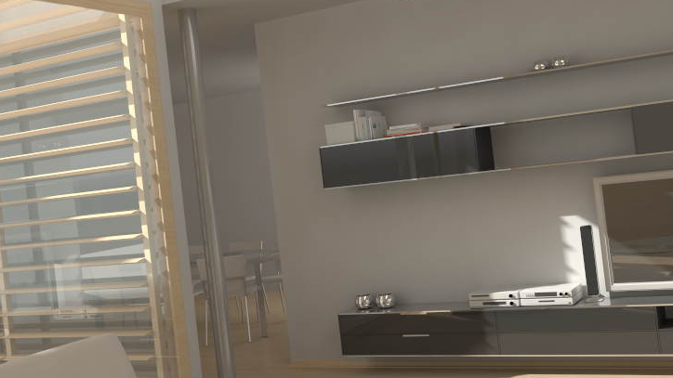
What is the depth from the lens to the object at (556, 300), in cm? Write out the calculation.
Opposite edges: (520, 304), (583, 296)
Real size parallel to the image plane ≈ 41.6 cm
Size in pixels = √((583 − 520)² + (304 − 296)²) = 64 px
Focal length ≈ 820 px
Depth = focal length × real size / size in pixels = 820 × 41.6 / 64 = 533.0 cm
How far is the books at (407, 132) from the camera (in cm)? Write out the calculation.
Opposite edges: (386, 132), (428, 128)
Real size parallel to the image plane ≈ 29.5 cm
Size in pixels = √((428 − 386)² + (132 − 128)²) = 42 px
Depth = focal length × real size / size in pixels = 820 × 29.5 / 42 = 576.0 cm
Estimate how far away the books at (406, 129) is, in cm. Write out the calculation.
Opposite edges: (387, 132), (428, 127)
Real size parallel to the image plane ≈ 29.1 cm
Size in pixels = √((428 − 387)² + (132 − 127)²) = 41 px
Depth = focal length × real size / size in pixels = 820 × 29.1 / 41 = 582.0 cm
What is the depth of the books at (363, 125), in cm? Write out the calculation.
Opposite edges: (360, 109), (364, 140)
Real size parallel to the image plane ≈ 22.9 cm
Size in pixels = √((364 − 360)² + (140 − 109)²) = 31 px
Depth = focal length × real size / size in pixels = 820 × 22.9 / 31 = 605.7 cm
